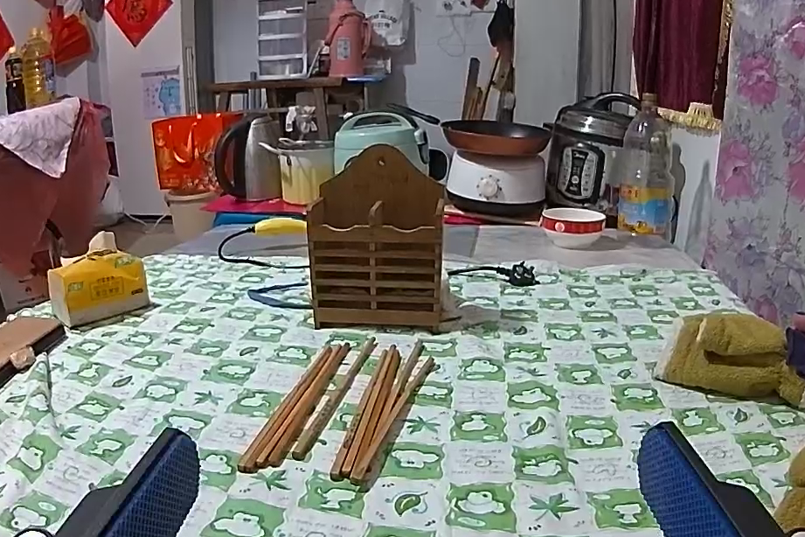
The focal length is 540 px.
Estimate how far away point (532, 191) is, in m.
1.160
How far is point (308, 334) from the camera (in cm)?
58.2
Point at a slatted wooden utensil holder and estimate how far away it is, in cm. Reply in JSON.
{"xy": [378, 218], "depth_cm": 57.3}
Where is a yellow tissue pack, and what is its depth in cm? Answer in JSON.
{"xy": [101, 284], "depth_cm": 57.7}
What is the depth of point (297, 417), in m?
0.408
